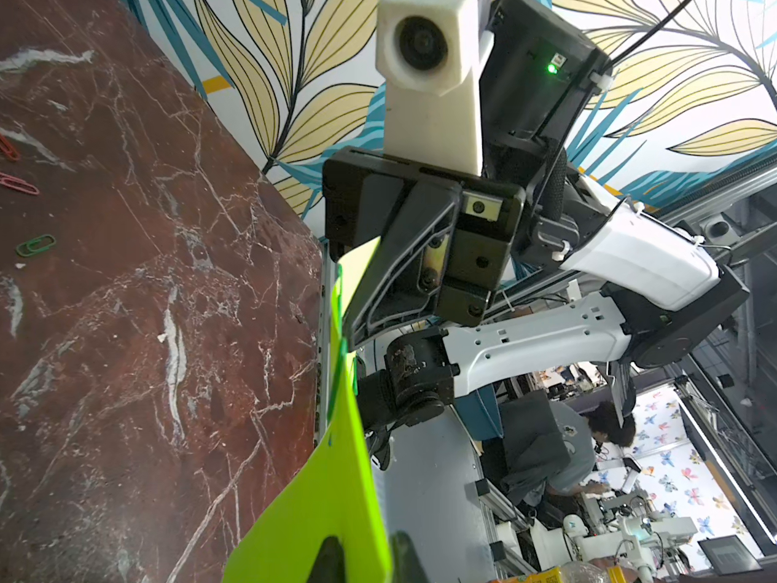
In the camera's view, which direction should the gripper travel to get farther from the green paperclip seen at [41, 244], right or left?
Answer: right
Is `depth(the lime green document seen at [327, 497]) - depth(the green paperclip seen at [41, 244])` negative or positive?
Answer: negative
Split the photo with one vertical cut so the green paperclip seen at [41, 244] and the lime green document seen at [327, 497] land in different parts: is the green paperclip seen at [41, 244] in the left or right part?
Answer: left
